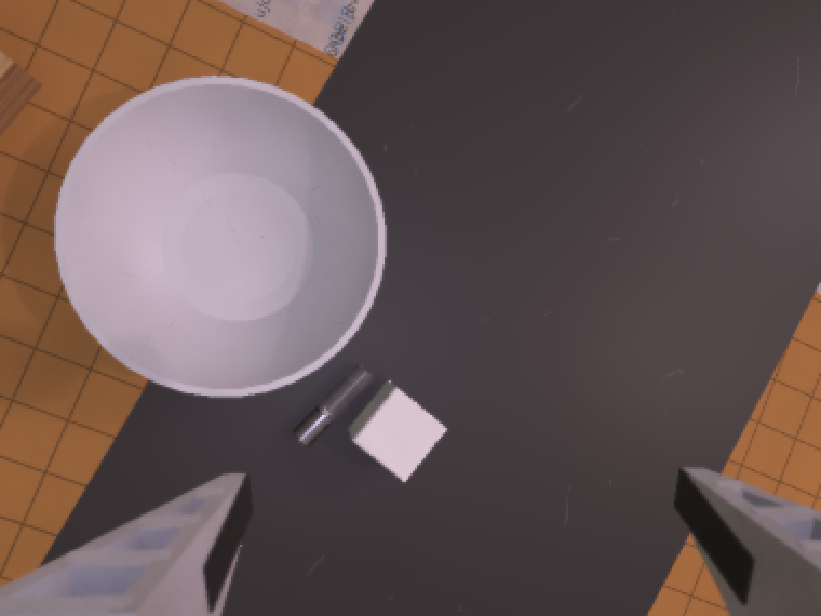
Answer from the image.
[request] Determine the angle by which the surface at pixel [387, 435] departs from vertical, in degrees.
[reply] 90
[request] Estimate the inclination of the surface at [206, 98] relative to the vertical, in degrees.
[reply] 21
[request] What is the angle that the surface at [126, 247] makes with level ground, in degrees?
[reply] 46
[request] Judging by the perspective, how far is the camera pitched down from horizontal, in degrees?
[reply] 81
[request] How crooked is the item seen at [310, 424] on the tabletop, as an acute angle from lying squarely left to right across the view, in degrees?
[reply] 45
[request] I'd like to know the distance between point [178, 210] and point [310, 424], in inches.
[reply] 4.5
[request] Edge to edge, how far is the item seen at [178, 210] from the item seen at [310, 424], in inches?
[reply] 1.0
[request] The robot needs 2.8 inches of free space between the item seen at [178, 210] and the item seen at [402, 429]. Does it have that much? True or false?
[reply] False
